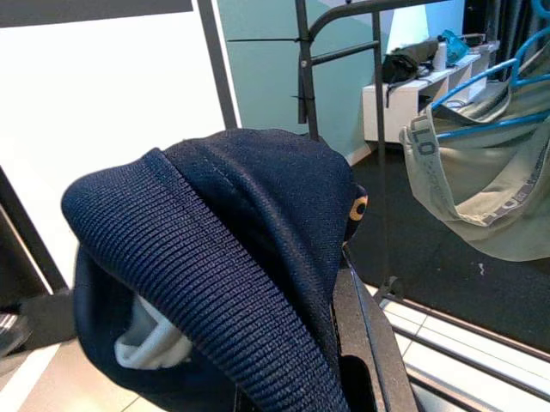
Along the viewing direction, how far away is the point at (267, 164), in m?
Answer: 0.077 m
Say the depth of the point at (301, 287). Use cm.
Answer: 6.5 cm
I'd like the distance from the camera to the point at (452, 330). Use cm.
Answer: 97.2 cm
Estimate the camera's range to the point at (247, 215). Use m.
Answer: 0.068 m
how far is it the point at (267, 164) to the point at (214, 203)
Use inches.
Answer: 0.6 in
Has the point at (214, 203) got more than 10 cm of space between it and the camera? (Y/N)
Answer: N
